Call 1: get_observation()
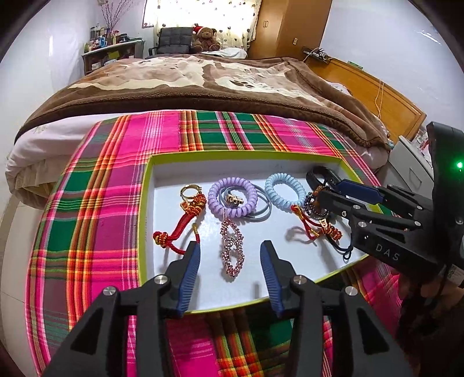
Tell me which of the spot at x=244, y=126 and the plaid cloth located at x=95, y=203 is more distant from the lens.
the spot at x=244, y=126
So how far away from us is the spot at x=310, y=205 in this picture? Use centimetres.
19.0 centimeters
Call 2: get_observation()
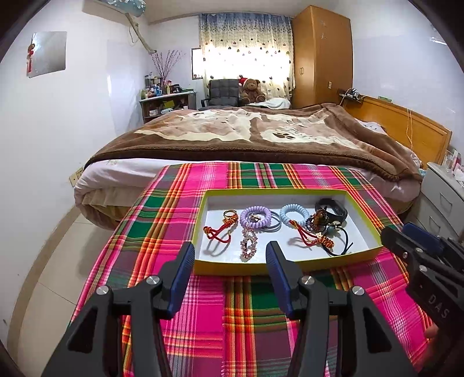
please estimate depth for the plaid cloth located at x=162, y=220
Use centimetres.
29.3 centimeters
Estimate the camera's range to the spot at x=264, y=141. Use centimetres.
73.6 centimeters
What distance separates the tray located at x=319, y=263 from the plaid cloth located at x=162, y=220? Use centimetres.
25.2 centimeters
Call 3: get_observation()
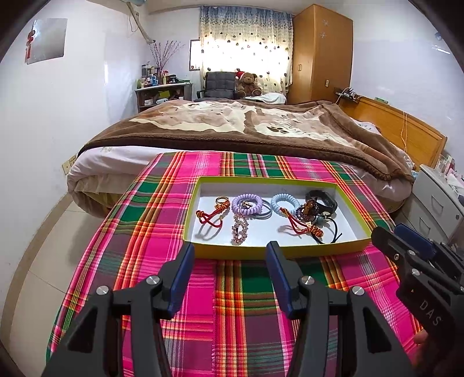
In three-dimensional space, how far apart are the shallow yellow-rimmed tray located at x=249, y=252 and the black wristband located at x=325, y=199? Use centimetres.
20.7 centimeters
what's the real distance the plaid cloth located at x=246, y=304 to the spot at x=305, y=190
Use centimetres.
24.0 centimeters
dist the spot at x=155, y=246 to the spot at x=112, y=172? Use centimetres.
47.5 centimeters
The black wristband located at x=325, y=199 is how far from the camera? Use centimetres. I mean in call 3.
31.3 centimeters
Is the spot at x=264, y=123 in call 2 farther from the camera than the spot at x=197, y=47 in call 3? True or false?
false
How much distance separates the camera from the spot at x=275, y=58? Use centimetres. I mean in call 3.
192.2 centimeters
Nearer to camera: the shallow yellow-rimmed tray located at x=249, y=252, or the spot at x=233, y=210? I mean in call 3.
the shallow yellow-rimmed tray located at x=249, y=252
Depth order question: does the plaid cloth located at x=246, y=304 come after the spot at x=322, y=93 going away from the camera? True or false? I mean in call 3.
false
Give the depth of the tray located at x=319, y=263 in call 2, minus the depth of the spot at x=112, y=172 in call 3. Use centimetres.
-34.8 centimeters
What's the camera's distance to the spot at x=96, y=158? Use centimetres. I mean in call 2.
59.2 centimeters
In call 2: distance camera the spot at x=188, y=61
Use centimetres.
200.2 centimeters
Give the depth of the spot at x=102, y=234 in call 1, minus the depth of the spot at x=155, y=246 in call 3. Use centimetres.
-8.7 centimeters
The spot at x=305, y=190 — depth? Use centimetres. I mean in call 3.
32.4 centimeters
